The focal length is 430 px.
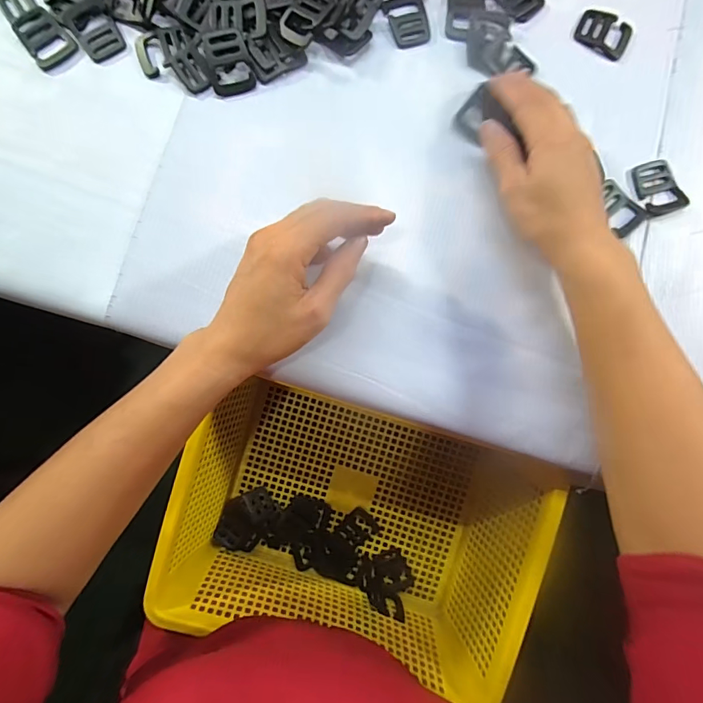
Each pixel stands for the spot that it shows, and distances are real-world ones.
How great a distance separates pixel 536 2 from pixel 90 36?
0.353 metres

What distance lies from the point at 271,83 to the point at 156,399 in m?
0.254

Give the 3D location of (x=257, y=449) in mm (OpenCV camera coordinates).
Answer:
(-101, 102, 455)

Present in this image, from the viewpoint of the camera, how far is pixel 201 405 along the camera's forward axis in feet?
0.836

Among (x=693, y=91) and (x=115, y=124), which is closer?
(x=115, y=124)

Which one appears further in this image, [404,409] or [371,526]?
[371,526]

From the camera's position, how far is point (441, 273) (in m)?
0.323

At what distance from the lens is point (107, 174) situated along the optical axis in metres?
0.306

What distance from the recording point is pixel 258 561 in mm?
451

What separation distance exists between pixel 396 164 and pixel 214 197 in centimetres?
14.0

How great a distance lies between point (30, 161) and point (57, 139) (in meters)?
0.026

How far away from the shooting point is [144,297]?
0.997 ft

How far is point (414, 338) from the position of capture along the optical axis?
320mm

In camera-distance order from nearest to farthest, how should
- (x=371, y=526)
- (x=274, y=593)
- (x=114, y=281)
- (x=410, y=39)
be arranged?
(x=114, y=281) → (x=410, y=39) → (x=274, y=593) → (x=371, y=526)

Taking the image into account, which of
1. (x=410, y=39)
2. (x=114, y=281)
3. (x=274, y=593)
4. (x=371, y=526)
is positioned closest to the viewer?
(x=114, y=281)

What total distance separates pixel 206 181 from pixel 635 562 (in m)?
0.373

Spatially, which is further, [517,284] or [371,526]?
[371,526]

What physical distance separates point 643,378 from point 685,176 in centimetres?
19.5

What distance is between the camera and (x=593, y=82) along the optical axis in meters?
0.344

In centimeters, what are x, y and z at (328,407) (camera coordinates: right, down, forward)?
(-2.5, 5.8, 45.5)

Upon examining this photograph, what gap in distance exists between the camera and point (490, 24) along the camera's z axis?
33.4cm

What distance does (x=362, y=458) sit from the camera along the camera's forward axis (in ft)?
1.511

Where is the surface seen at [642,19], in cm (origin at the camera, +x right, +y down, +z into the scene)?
(23.6, -27.1, 34.8)
